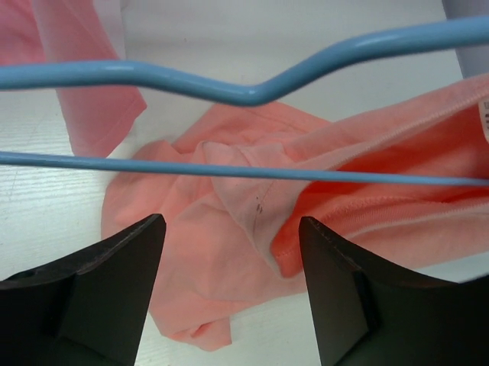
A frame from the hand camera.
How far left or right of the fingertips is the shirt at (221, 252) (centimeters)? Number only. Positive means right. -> -1.2
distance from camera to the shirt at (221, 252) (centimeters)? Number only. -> 26.9
